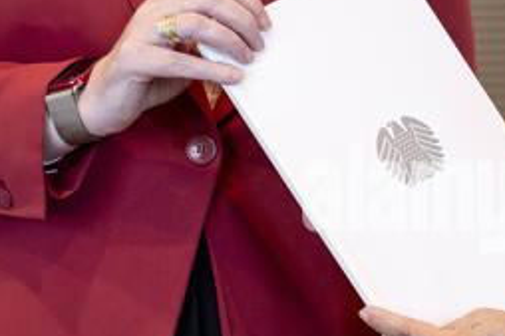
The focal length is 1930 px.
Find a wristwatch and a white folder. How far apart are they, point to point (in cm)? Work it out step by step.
Wristwatch: pixel (68, 104), depth ~ 152.0 cm
White folder: pixel (406, 156), depth ~ 151.2 cm
Difference in the image plane ~ 26.9 cm
Depth difference = 152.0 - 151.2 = 0.8 cm
Straight-line distance = sqrt(difference in the image plane**2 + depth difference**2) = sqrt(26.9**2 + 0.8**2) = 26.9 cm
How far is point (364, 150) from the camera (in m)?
1.506
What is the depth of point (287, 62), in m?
1.512
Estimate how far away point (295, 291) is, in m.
1.628
